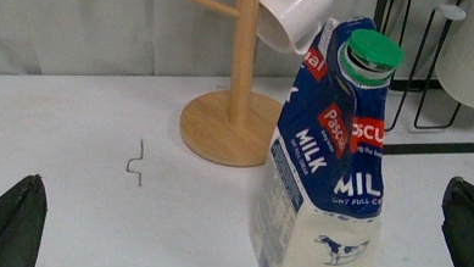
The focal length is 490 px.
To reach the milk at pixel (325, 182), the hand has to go right.
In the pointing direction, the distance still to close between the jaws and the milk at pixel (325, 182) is 15 cm.
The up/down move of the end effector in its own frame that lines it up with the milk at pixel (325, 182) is 14 cm down.
